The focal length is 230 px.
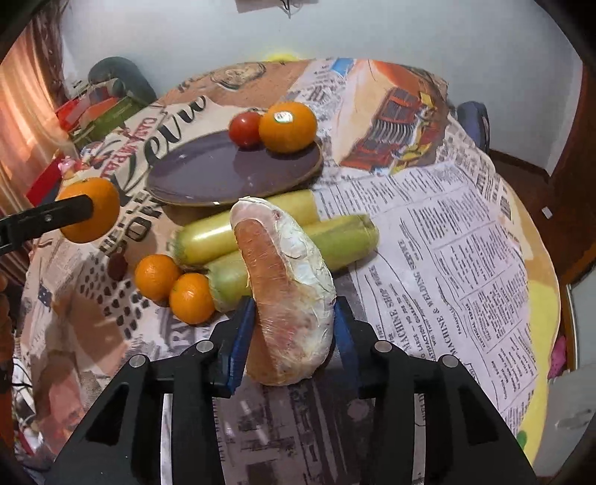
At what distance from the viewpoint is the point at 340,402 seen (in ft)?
0.36

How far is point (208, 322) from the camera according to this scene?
0.14m

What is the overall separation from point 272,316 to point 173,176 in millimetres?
208

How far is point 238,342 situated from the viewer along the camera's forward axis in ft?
0.27

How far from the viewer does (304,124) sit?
0.22 m

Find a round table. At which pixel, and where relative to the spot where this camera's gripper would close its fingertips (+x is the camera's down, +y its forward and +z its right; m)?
(465, 231), offset (-0.050, 0.029, 0.151)

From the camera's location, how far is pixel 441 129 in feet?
0.84

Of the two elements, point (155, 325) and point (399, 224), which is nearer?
point (155, 325)

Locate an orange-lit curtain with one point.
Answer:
(25,112)

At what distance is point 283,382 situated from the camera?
10.8 centimetres

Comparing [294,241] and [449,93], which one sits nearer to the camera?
[294,241]

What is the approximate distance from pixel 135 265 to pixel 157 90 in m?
1.59

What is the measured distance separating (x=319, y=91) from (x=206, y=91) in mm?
237

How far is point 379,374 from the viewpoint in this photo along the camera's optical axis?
0.213 ft

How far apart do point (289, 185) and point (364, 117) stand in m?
0.19

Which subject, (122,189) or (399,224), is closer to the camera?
(399,224)

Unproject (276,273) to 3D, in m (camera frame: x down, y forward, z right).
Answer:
(0.013, 0.110, -0.007)

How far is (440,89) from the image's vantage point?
14.55 inches

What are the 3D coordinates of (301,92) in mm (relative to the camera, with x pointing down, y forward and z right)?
(-282, 353, 19)
